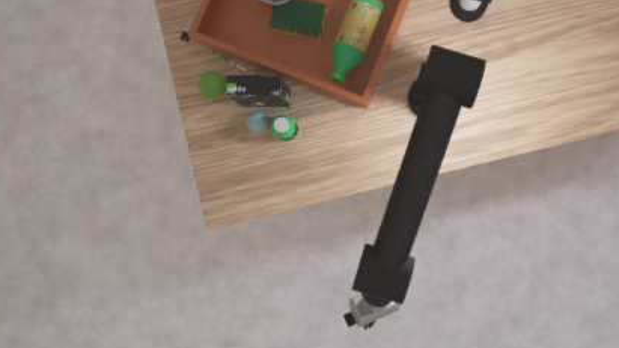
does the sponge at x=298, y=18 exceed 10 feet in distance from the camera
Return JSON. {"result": false}
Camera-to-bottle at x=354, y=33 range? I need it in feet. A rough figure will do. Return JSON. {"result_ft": 5}
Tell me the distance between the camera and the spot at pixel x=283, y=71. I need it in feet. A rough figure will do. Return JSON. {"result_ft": 5}
